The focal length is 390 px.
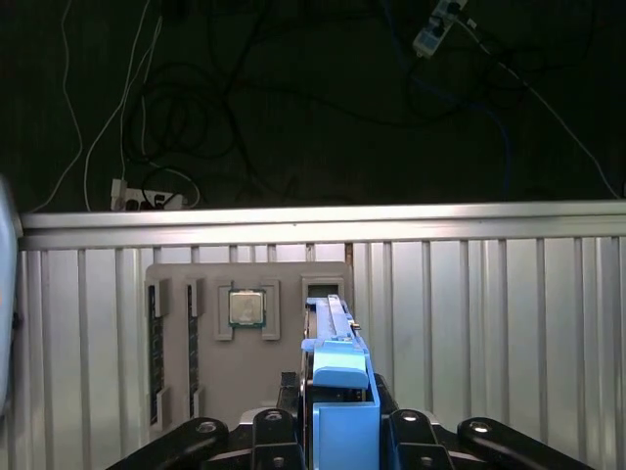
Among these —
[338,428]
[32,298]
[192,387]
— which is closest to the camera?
[338,428]

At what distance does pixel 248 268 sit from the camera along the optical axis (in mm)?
393

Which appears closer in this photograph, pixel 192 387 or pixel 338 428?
pixel 338 428

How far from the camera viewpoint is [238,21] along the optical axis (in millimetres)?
1236

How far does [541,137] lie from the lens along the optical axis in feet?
4.076

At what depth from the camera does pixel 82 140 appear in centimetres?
125.0

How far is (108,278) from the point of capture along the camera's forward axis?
1.313ft

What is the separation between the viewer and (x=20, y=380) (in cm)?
40.0

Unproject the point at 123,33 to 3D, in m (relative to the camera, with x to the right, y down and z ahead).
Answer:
(-0.619, -0.675, 1.252)

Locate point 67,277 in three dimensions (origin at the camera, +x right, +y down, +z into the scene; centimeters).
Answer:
(-25.6, 3.9, 40.0)

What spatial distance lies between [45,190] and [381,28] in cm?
120.8

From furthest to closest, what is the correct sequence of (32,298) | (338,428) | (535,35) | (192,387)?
(535,35), (32,298), (192,387), (338,428)

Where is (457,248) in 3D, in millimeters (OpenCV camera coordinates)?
(150, 8, 401)

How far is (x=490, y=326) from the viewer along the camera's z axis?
40.1 cm

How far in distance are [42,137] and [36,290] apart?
111.0cm

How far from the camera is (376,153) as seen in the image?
1240mm

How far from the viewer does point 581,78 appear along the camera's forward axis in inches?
48.77

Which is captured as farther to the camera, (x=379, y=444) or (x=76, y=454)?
(x=76, y=454)

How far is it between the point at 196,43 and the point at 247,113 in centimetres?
28.5

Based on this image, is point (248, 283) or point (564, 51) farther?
point (564, 51)

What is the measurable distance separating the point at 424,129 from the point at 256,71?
0.572 metres

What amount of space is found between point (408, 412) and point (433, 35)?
136.8 centimetres

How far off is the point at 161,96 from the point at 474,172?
1.043 meters
